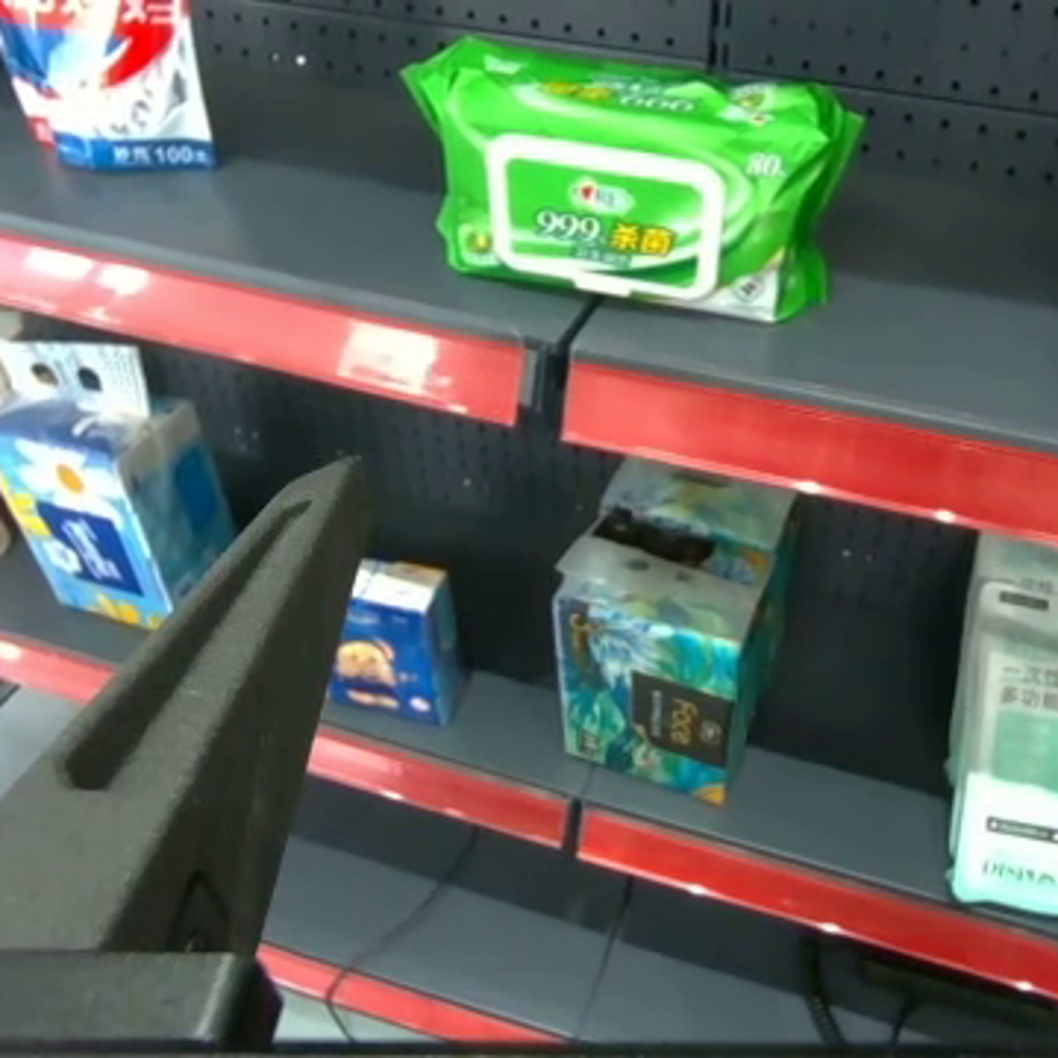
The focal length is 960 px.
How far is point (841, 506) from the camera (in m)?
0.82
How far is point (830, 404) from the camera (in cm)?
44.2
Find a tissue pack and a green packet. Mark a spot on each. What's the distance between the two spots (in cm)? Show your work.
Tissue pack: pixel (395, 659), depth ≈ 69.4 cm
Green packet: pixel (639, 174), depth ≈ 43.9 cm
Difference across the image ≈ 31.2 cm
Depth difference = 69.4 - 43.9 = 25.5 cm
Straight-line distance = √(difference across the image² + depth difference²) = √(31.2² + 25.5²) = 40.3 cm
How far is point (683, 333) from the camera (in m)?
0.48
